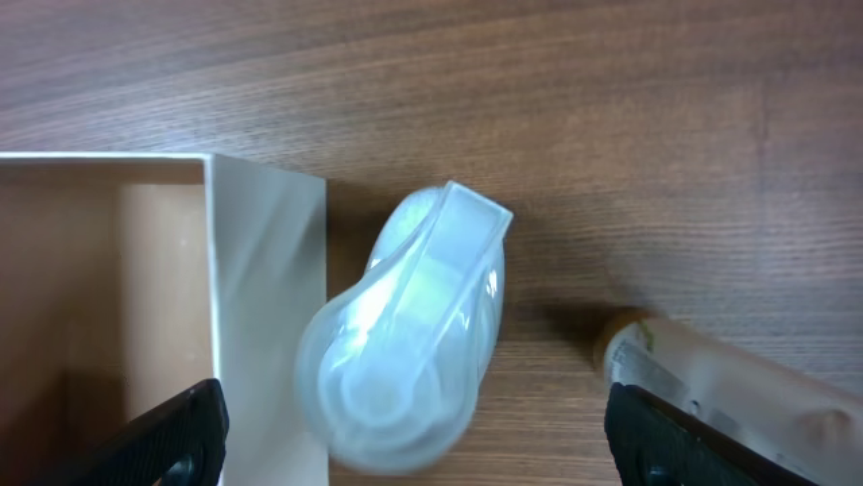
If this photo were printed mirror-reversed across a two-page spread, which page would the box at (163, 245) be on, left or right?

right

Which half of a non-mirrored copy of this photo contains the bottle at (784, 423), right or left?

right

If this photo were flipped top-to-bottom, on which side would the box at (163, 245) appear, right or left?

left

In a per-half count of items, which half's total, right or left, does the bottle at (784, 423) not add to?

left

